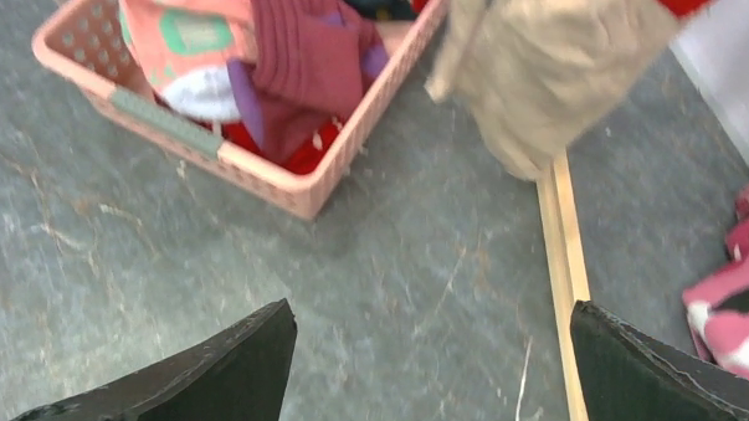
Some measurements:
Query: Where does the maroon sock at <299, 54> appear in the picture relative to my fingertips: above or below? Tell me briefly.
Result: The maroon sock at <299, 54> appears above the fingertips in the picture.
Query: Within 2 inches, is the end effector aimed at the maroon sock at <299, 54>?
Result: No.
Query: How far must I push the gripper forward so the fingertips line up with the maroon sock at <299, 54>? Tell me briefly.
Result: Still 10.6 inches.
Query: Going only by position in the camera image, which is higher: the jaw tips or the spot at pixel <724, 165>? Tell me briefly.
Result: The spot at pixel <724, 165> is higher in the camera image.
